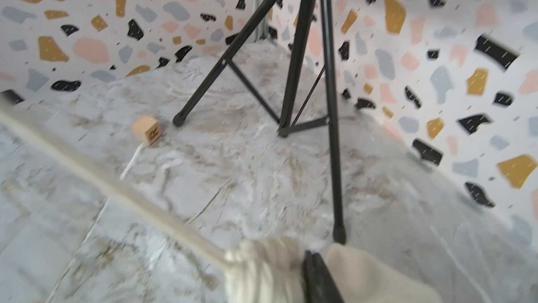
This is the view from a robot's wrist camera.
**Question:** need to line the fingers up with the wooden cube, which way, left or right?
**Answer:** Left, as far as I can tell.

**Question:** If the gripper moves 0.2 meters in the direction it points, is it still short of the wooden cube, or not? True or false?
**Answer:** True

